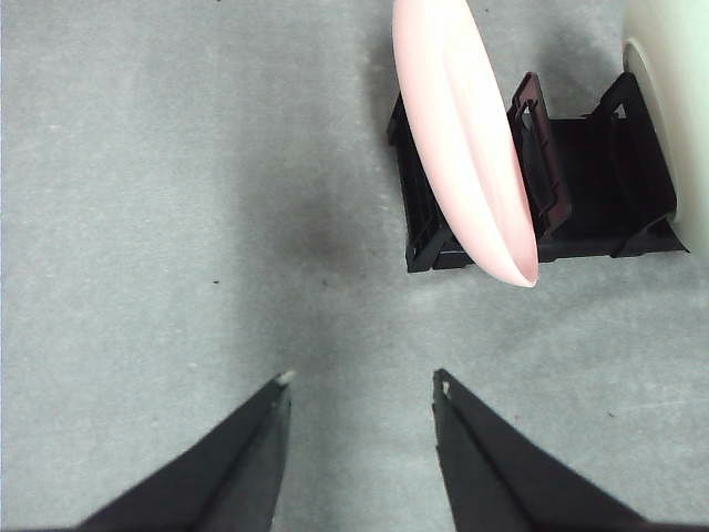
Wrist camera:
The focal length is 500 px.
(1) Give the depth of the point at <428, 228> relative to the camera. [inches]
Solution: 12.4
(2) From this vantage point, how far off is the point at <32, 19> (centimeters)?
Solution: 39.5
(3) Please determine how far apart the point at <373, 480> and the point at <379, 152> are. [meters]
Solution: 0.238
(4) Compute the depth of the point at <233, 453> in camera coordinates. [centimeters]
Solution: 8.4
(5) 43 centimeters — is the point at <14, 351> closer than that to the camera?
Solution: Yes.
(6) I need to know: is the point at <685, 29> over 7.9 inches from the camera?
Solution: Yes.
